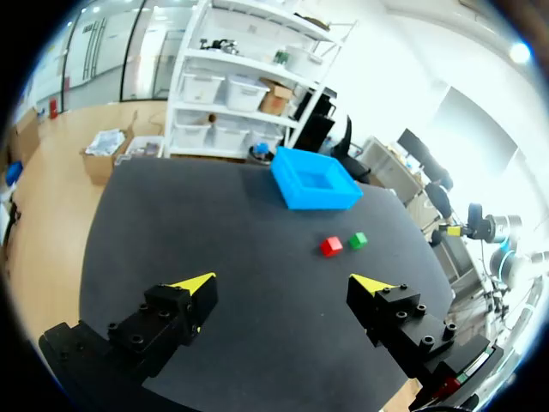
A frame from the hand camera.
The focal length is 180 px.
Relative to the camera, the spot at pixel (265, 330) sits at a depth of 22.5 cm.
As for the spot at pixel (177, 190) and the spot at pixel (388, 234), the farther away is the spot at pixel (388, 234).
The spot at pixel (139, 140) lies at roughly 111.1 cm from the camera.
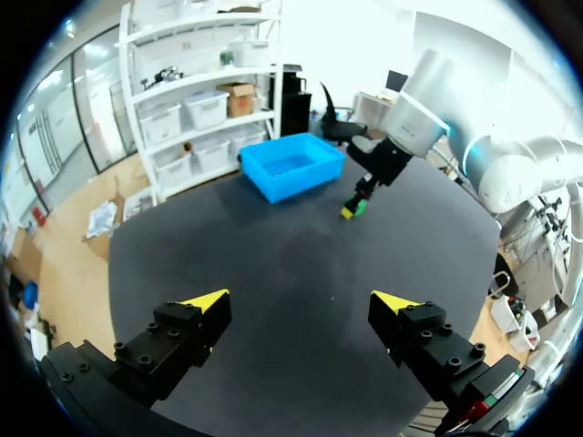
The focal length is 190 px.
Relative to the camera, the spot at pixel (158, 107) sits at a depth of 91.2 cm.
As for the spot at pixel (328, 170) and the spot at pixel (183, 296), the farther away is the spot at pixel (328, 170).
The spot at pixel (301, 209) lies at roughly 42.5 cm from the camera.
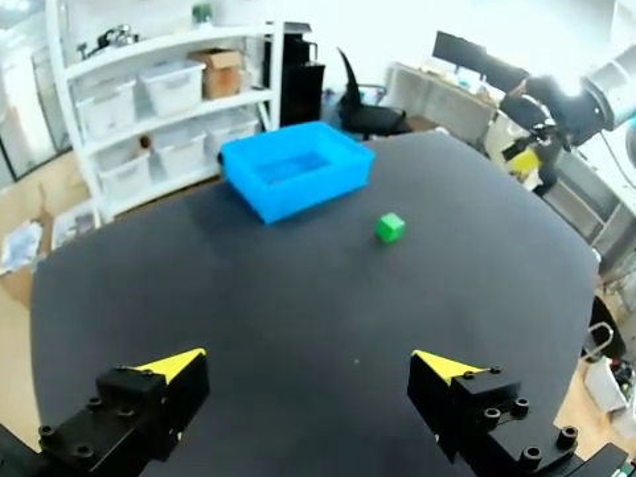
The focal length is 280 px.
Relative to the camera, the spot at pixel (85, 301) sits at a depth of 27.9 cm.
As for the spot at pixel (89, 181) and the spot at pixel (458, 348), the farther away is the spot at pixel (89, 181).
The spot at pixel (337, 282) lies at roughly 36.7 cm from the camera.
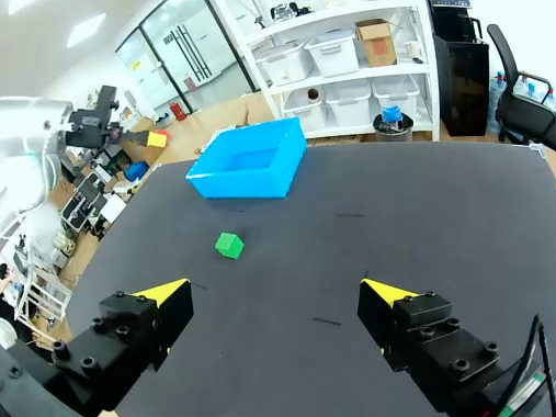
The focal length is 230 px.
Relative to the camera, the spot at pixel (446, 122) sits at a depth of 126.9 cm.
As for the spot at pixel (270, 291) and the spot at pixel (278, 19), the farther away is the spot at pixel (278, 19).
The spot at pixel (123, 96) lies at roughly 374.9 cm from the camera.
